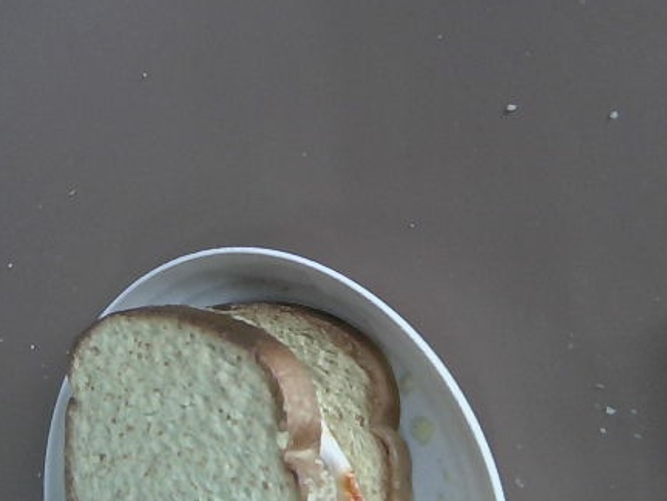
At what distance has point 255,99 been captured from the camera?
29.4 cm

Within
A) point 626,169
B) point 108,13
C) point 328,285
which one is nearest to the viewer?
point 626,169

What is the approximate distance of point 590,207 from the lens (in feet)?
0.76

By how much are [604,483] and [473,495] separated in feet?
0.14

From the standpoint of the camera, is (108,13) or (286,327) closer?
(286,327)

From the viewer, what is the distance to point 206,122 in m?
0.30

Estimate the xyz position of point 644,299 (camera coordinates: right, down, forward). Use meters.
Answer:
(0.096, 0.015, 0.224)

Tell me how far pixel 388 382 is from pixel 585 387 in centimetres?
6.4

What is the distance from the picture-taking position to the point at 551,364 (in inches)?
9.32

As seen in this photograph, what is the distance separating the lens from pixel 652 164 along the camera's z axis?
22.4cm

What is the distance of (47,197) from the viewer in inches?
13.83

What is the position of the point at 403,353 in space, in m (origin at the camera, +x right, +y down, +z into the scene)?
(0.024, 0.036, 0.250)

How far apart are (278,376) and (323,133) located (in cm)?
10.7

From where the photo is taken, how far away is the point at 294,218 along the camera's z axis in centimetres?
28.4

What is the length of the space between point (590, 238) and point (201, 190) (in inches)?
6.28

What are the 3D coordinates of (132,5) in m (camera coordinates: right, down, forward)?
(-0.093, -0.113, 0.327)

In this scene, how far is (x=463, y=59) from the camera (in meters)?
0.25

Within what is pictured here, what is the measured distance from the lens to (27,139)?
14.13 inches

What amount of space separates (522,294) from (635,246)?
3.8 cm

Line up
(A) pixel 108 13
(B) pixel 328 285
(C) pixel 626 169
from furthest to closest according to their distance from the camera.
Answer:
(A) pixel 108 13 → (B) pixel 328 285 → (C) pixel 626 169

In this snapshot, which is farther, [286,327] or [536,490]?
[286,327]

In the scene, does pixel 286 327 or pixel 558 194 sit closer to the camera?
pixel 558 194

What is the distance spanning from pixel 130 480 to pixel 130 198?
131mm
